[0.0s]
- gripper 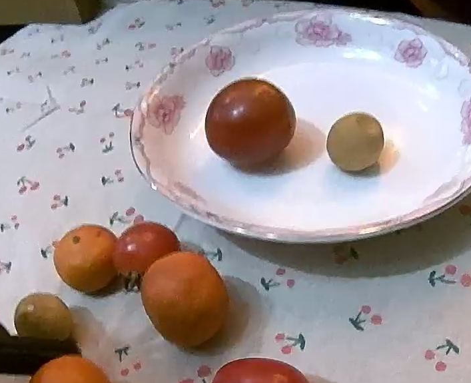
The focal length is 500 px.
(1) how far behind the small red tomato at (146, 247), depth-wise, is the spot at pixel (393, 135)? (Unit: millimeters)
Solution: 45 millimeters
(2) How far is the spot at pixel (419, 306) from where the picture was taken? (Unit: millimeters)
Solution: 184 millimeters
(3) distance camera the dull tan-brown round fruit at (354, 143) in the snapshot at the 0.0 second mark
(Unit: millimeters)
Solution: 220 millimeters
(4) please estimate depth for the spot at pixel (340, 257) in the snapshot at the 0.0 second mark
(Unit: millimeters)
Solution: 207 millimeters
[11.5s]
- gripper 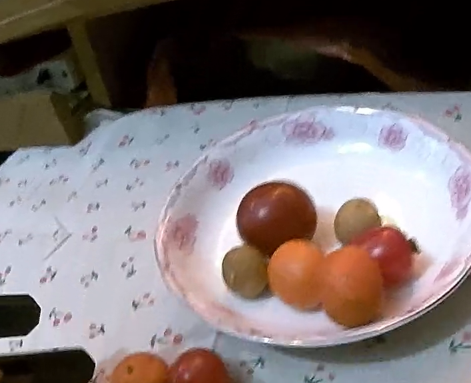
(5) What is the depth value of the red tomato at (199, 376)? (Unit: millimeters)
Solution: 208 millimeters
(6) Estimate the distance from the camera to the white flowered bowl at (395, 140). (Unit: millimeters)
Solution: 300 millimeters
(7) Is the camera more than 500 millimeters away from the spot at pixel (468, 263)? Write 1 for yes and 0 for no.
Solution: 0
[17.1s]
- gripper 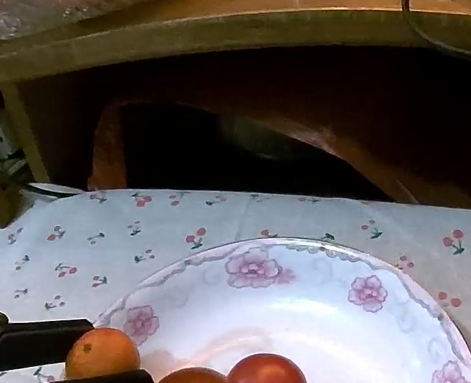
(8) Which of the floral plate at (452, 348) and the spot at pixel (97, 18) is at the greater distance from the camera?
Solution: The spot at pixel (97, 18)
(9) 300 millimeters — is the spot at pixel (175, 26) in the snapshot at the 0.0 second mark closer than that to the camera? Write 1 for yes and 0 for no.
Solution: 0
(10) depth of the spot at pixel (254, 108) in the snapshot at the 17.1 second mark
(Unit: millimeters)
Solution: 351 millimeters
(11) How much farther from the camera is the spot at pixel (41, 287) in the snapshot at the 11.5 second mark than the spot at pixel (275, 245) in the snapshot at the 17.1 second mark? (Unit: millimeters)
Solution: 67 millimeters
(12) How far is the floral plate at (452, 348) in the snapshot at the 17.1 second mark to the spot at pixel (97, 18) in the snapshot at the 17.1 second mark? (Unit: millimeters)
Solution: 274 millimeters
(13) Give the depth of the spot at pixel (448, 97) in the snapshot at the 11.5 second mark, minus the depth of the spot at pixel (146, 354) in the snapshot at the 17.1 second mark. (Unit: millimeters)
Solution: 121 millimeters
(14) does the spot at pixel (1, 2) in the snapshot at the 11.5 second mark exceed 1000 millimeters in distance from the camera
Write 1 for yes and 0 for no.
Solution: 0
